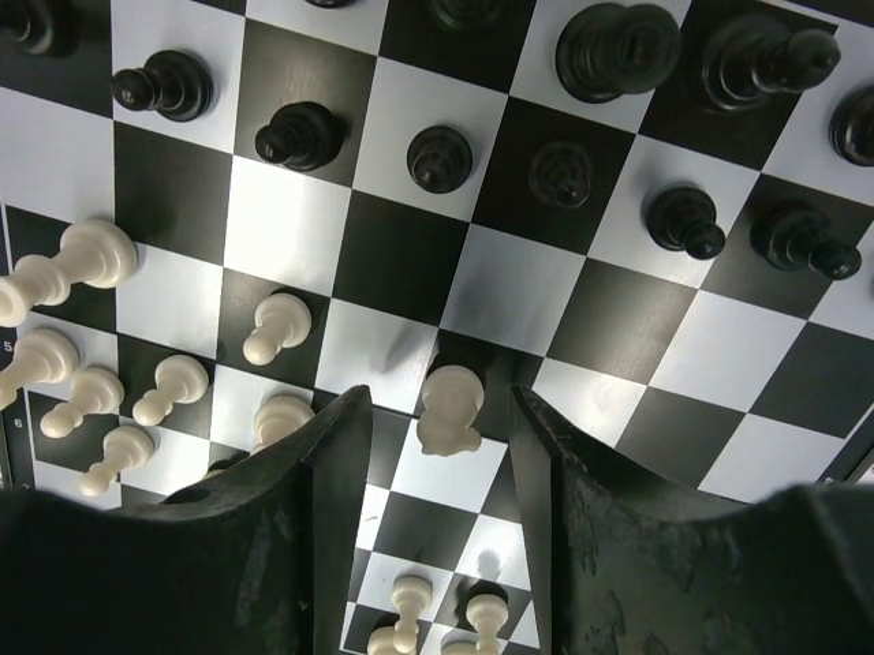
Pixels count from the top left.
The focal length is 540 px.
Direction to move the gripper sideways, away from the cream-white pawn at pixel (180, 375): right.
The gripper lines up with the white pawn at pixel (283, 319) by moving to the left.
